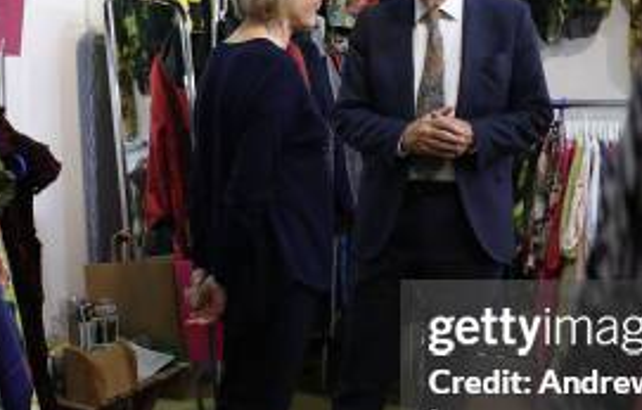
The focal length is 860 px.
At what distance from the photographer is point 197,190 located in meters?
1.88

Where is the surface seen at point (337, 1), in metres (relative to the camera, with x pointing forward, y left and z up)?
(3.66, -0.07, 0.86)

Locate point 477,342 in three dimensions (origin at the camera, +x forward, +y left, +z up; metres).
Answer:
(2.10, -0.37, -0.33)

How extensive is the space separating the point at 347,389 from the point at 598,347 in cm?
175

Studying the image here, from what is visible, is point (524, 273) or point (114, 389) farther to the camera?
point (524, 273)

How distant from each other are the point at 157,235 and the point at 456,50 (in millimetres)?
1144

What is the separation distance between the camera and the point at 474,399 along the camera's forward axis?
2.60 metres

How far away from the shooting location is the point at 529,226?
320 cm

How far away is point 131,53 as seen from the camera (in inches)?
108

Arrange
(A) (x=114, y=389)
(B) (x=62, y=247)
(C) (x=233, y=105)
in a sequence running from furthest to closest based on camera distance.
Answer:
(B) (x=62, y=247) > (A) (x=114, y=389) > (C) (x=233, y=105)

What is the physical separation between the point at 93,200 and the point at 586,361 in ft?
7.58

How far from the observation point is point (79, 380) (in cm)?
204

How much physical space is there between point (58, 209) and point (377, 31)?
112 cm

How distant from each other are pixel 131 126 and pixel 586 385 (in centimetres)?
230

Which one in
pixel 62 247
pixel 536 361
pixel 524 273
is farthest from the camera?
pixel 524 273

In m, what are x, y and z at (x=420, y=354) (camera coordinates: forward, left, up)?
(2.45, -0.28, -0.42)

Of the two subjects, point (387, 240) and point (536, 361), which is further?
point (387, 240)

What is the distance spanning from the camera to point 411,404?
3108 mm

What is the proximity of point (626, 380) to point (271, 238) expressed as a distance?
1169mm

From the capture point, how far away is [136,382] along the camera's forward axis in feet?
7.00

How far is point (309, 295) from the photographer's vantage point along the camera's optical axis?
5.98ft

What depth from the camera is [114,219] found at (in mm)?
2815

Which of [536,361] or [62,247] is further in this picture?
[62,247]
